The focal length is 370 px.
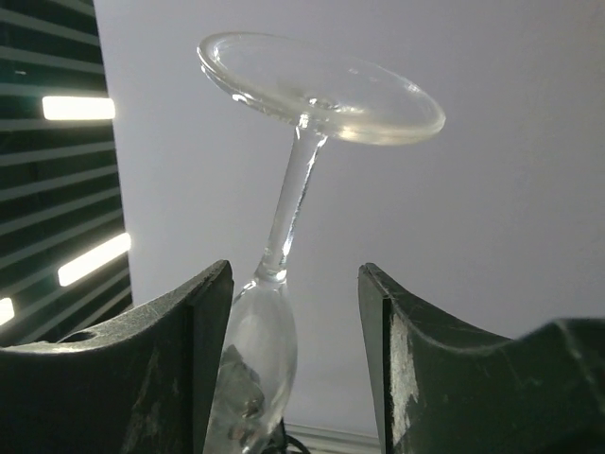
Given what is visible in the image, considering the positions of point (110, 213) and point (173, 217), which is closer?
point (173, 217)

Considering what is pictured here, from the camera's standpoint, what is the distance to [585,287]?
52.9 centimetres

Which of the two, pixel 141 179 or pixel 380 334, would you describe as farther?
pixel 141 179

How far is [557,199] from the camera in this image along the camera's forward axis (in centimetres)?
49.1

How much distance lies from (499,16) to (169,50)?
0.420m

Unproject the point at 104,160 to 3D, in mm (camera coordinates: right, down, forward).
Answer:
(-1325, -413, 2382)

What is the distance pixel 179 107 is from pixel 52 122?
6.053 feet

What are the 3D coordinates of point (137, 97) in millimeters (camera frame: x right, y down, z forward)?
(-251, -184, 538)

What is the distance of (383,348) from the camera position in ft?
0.322

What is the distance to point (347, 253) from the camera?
0.569 meters

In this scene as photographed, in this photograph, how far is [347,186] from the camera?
20.90 inches

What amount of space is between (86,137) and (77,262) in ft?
2.472

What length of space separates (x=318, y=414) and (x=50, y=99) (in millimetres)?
2056

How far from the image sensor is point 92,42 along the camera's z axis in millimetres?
2149

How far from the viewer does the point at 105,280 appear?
2533mm

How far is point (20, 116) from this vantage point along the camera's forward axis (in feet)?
5.718

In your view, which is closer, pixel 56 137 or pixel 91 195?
pixel 56 137
